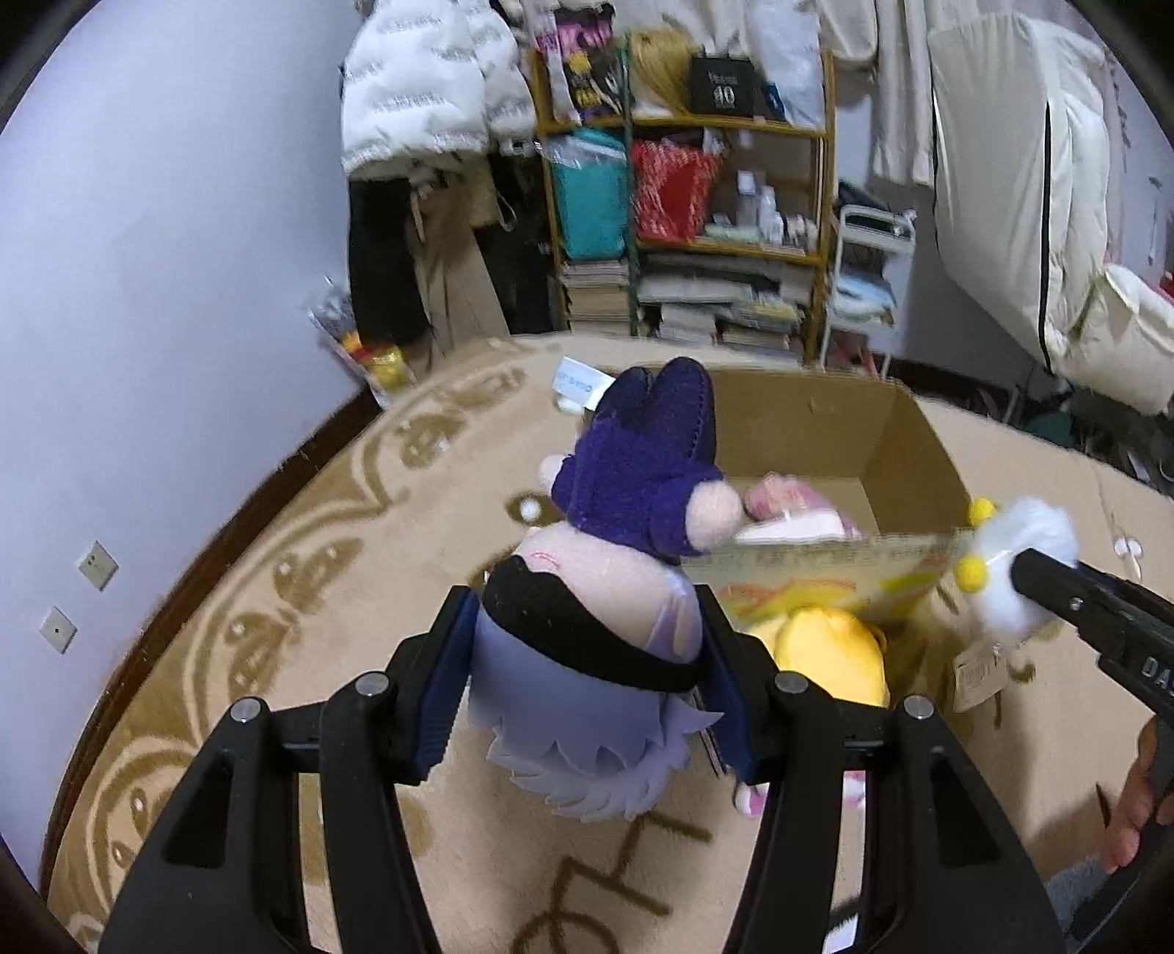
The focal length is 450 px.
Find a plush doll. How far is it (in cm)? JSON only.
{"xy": [588, 624], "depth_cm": 8.6}
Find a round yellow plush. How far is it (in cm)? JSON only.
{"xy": [829, 647], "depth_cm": 21.4}
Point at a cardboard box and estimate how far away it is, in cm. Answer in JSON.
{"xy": [858, 439], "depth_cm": 31.9}
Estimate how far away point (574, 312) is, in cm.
114.9
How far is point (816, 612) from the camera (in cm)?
23.5
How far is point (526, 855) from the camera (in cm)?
18.4
